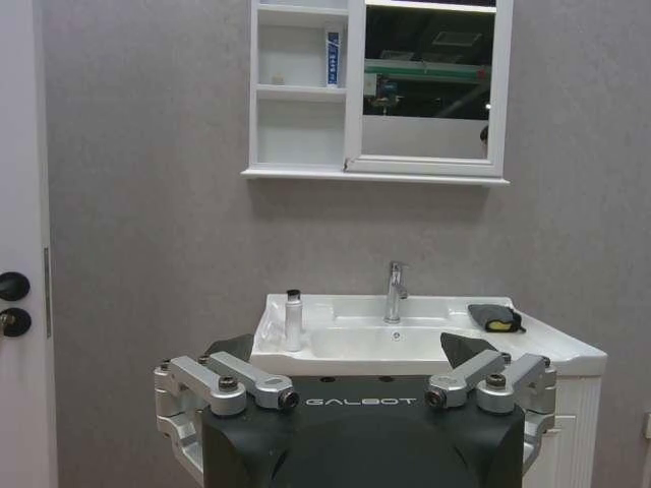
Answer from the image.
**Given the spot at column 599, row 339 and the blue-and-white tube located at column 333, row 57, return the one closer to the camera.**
the blue-and-white tube located at column 333, row 57

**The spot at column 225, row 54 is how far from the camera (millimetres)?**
about 1209 millimetres

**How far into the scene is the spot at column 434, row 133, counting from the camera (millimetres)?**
about 1196 millimetres

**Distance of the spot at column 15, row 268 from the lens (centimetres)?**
about 68.8 centimetres

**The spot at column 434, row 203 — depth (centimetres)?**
about 129.6 centimetres

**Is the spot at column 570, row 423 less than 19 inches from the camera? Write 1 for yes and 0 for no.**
0

